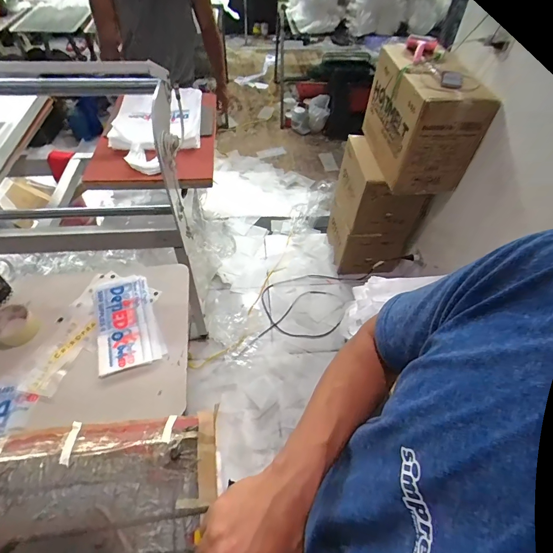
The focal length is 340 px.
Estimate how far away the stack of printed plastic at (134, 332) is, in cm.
80.2
